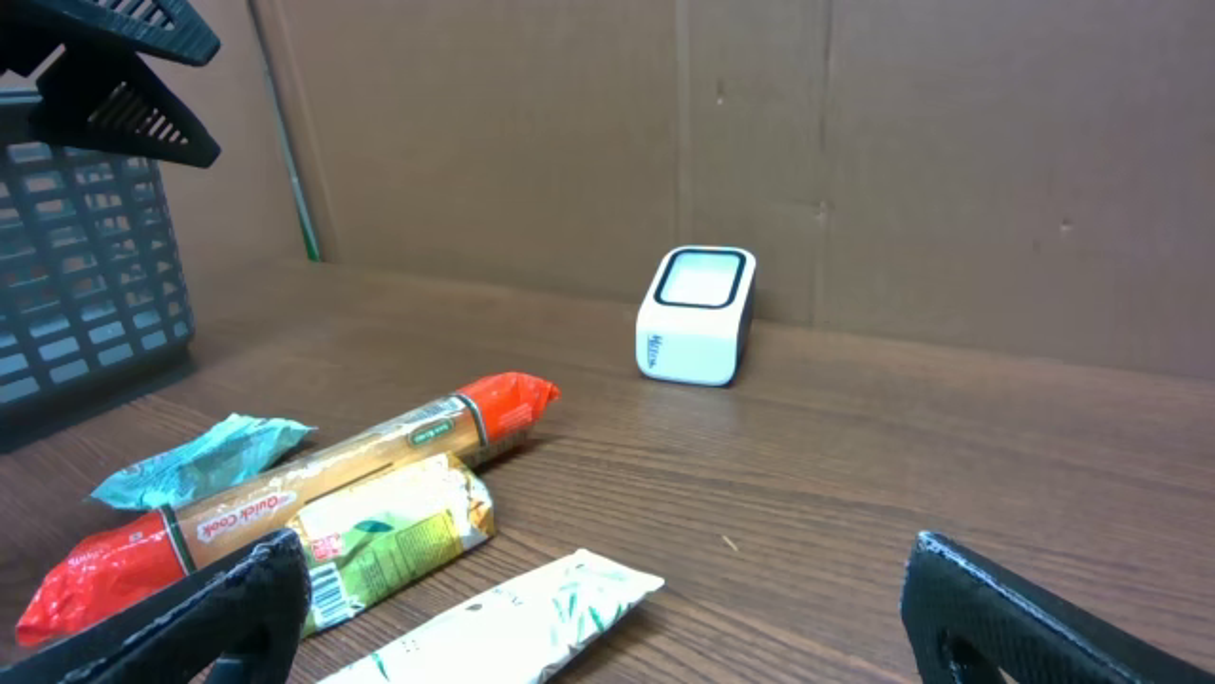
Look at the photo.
the white barcode scanner seen at <693, 316> depth (from camera) (inches):
20.6
object width the white barcode scanner seen at <693, 316> (inches):
3.7
